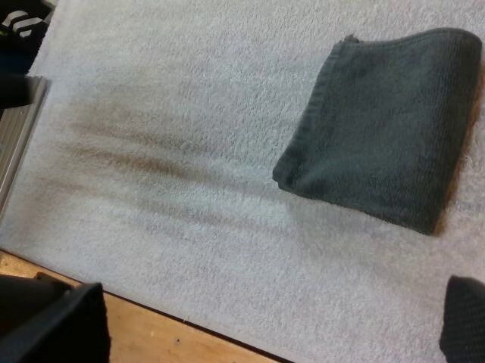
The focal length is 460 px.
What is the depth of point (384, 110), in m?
0.365
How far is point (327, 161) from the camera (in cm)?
38.1
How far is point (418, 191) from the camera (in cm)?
32.4
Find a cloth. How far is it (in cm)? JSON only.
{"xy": [374, 149], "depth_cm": 36.0}
